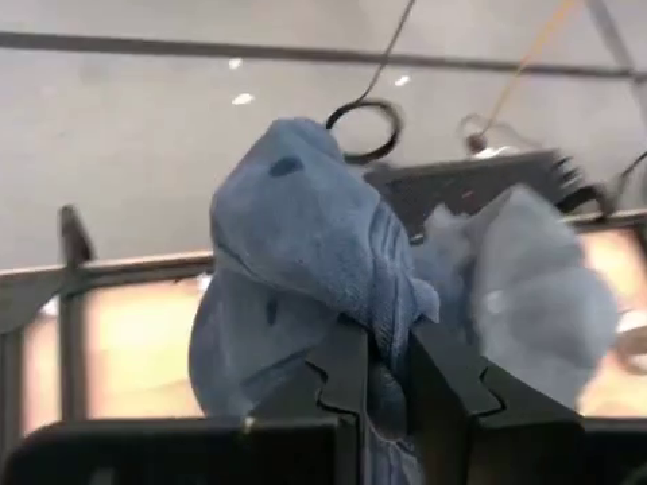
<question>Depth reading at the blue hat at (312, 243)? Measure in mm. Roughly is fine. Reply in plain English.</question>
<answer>The blue hat at (312, 243) sits about 101 mm away.</answer>
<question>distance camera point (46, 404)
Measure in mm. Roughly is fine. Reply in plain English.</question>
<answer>The depth is 432 mm.</answer>
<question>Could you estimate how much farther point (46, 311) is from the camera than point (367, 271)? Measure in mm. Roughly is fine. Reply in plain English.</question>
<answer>361 mm farther.</answer>
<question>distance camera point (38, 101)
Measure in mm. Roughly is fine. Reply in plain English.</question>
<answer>It's about 1487 mm away.</answer>
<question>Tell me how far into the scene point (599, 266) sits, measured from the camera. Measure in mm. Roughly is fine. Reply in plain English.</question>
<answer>Close to 693 mm.</answer>
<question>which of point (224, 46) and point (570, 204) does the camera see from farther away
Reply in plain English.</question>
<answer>Point (224, 46) is farther.</answer>
